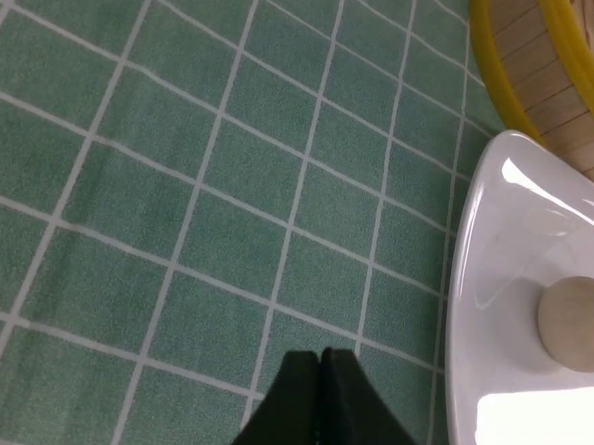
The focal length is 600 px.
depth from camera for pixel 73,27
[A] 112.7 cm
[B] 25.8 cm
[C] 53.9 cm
B
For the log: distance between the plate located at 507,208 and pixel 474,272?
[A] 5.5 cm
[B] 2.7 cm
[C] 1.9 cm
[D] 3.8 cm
A
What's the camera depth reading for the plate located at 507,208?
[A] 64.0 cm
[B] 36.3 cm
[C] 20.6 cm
B
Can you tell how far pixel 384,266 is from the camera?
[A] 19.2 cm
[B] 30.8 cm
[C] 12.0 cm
B
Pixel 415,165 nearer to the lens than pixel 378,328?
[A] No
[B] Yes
A
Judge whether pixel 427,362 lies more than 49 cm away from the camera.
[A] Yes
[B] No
B
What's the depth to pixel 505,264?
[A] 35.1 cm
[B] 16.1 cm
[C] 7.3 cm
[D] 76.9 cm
A
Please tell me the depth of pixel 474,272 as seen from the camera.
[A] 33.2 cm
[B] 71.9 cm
A
